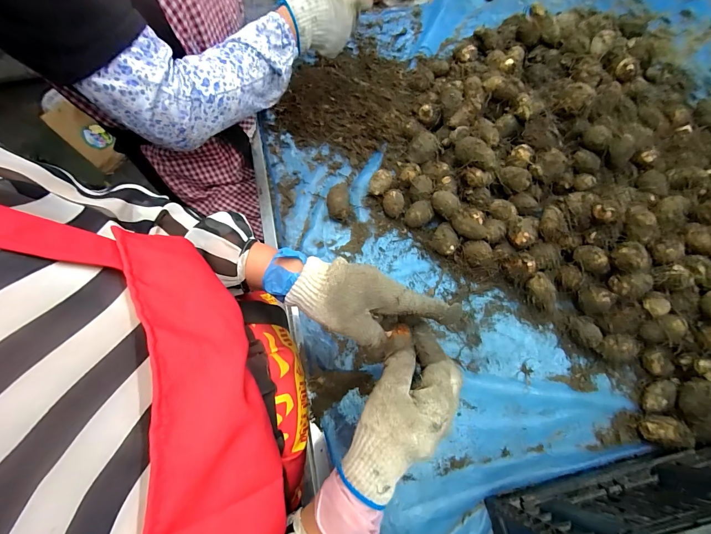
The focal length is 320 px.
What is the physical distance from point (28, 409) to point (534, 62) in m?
0.816

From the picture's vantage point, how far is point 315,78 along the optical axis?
607 mm

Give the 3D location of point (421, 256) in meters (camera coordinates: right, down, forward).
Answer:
(0.107, -0.017, 0.521)

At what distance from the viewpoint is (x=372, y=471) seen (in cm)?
27.1

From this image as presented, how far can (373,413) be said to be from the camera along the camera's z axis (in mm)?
285

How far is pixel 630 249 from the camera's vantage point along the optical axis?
1.366ft

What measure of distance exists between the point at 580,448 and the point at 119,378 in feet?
1.715

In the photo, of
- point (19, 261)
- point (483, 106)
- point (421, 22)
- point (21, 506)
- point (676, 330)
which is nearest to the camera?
point (21, 506)

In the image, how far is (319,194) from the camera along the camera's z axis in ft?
1.836

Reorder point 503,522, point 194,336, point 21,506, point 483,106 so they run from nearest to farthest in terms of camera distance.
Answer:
point 21,506 → point 194,336 → point 503,522 → point 483,106

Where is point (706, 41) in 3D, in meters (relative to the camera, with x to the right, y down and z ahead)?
(0.712, -0.457, 0.651)

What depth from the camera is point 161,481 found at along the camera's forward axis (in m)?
0.164

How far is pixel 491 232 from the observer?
0.487m

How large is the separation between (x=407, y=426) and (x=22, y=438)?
0.240 m

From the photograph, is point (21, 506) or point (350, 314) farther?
point (350, 314)

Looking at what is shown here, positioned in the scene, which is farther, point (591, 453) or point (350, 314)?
point (591, 453)

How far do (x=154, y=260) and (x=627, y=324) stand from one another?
560 mm

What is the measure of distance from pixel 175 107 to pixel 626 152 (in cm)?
62.1

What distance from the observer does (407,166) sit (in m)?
0.534

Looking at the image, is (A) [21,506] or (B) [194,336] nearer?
(A) [21,506]

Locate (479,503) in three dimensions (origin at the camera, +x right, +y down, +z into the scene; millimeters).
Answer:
(157, 299, 407)

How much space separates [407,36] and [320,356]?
2.241ft

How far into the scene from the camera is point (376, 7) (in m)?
0.730
